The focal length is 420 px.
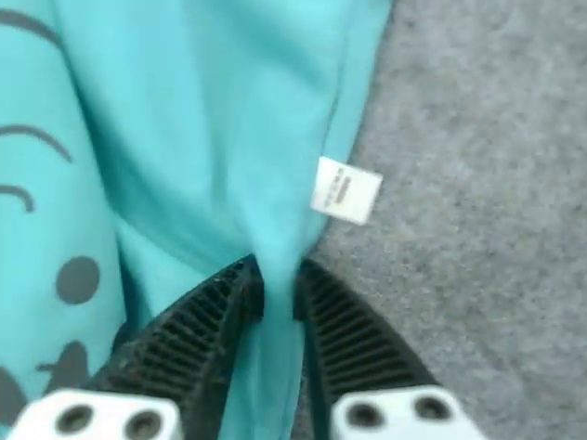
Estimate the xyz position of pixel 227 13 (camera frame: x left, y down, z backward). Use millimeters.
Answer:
(16, -50, -102)

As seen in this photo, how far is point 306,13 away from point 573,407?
139 mm

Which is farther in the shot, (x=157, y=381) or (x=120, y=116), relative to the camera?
(x=120, y=116)

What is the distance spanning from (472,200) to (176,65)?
0.281ft

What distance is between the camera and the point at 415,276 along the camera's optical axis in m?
0.122

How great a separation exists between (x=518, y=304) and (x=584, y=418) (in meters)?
0.047

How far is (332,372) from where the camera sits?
3.43 inches

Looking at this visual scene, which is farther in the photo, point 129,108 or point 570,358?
point 570,358

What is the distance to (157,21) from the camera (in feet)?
0.338

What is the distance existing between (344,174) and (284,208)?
0.019 metres

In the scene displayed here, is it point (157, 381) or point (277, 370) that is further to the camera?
point (277, 370)

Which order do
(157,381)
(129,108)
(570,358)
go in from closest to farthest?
(157,381)
(129,108)
(570,358)

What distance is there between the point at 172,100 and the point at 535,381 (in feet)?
0.437

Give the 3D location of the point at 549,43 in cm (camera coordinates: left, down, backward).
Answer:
(-6.3, -4.4, -10.5)

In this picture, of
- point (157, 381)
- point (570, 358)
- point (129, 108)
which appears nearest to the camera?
point (157, 381)

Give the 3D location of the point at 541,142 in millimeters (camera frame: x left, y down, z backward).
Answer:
(-65, -20, -111)

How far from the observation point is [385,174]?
0.376ft

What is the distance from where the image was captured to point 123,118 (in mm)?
108

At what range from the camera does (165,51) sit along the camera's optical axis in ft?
0.344

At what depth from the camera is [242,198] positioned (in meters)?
0.113

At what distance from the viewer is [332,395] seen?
0.082m

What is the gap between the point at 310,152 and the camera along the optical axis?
10.8 centimetres

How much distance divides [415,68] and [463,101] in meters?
0.015
